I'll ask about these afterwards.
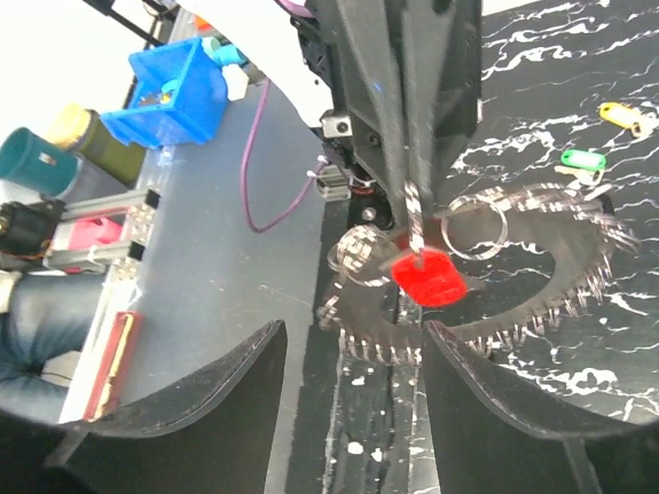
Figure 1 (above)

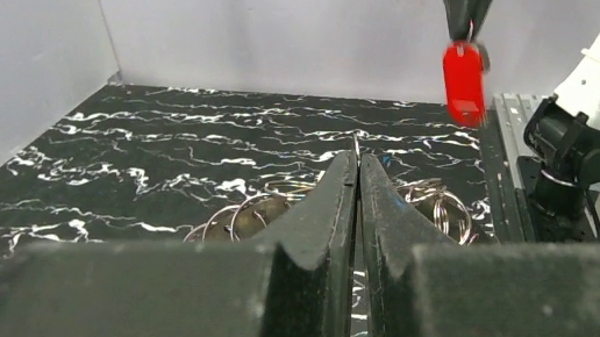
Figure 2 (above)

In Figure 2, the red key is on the right.
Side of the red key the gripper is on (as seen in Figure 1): left
